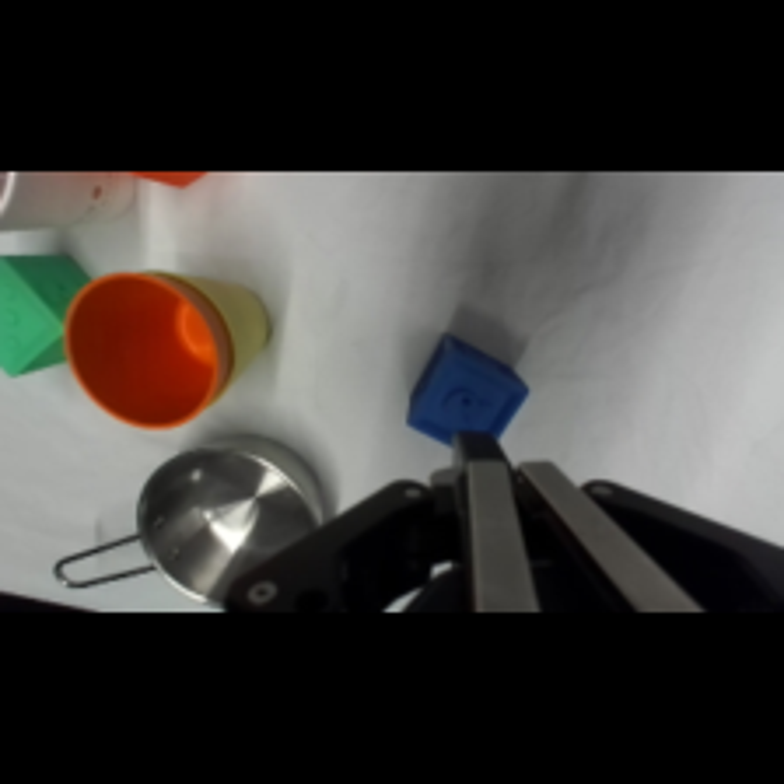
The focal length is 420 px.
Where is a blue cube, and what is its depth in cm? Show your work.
Position in the image: (460, 390)
Edge pixels: (425, 377), (505, 422)
Apparent size = sqrt((505 - 425)**2 + (422 - 377)**2) = 92 px
Actual size ~ 5.6 cm
Depth = focal length * actual size / apparent size = 420 * 5.6 / 92 = 25.6 cm
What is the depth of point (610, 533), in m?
0.086
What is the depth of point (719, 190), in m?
0.258
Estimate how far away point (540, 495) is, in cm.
10.3
